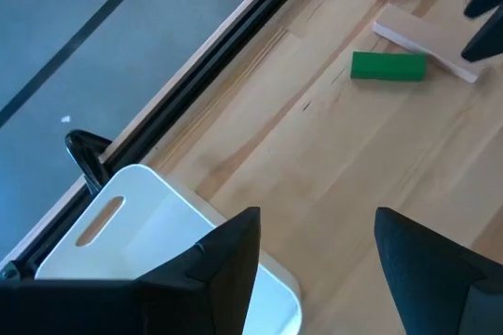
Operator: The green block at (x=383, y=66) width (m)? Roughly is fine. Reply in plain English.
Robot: The green block at (x=383, y=66) is approximately 0.03 metres in width.
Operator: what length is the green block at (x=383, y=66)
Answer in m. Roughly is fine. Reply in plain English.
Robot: The estimated length of the green block at (x=383, y=66) is 0.07 metres.
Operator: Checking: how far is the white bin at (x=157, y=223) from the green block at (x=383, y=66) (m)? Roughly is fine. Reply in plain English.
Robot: The 3D distance between the white bin at (x=157, y=223) and the green block at (x=383, y=66) comes to 0.29 metres.
